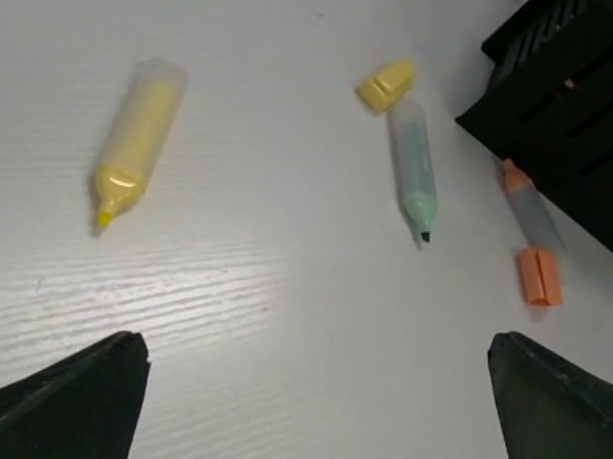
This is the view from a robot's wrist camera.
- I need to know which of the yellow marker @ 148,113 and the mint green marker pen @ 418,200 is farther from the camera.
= mint green marker pen
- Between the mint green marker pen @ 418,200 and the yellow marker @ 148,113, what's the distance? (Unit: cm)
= 16.9
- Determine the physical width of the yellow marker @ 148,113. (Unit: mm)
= 24
